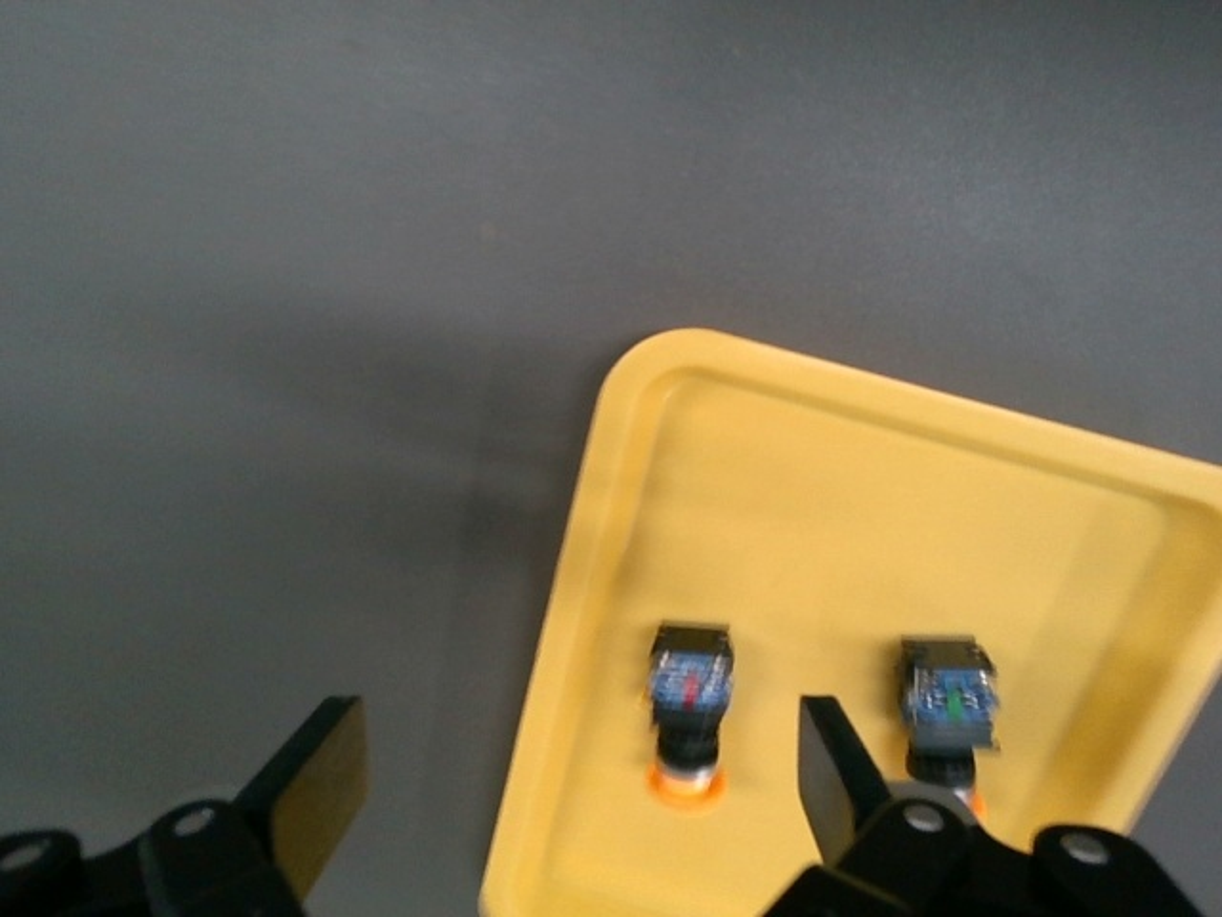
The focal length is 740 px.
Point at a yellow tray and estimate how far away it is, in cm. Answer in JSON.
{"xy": [821, 507], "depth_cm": 32.1}
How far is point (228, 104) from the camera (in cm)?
30.6
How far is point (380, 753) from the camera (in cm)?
38.9
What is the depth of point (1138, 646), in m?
0.309
